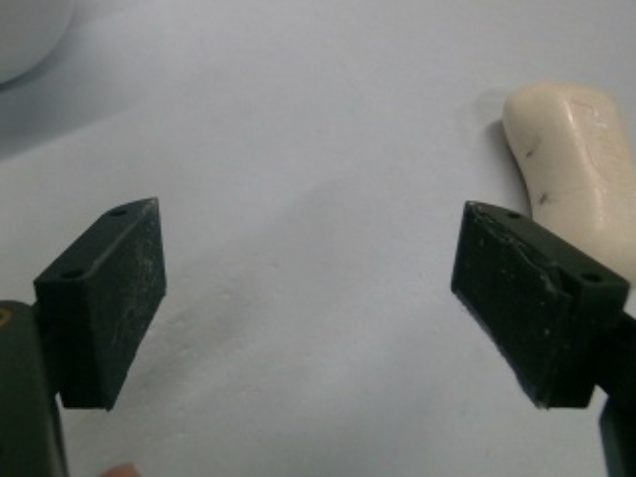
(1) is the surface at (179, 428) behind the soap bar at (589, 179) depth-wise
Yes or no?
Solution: No.
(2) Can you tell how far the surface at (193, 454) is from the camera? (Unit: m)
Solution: Approx. 0.124 m.
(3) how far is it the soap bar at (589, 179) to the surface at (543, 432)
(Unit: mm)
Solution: Approx. 95 mm.
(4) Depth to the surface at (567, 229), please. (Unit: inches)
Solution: Approx. 6.7 in.
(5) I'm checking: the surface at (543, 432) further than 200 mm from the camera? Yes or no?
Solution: No.
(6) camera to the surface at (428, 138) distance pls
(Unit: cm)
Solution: Approx. 19.8 cm.
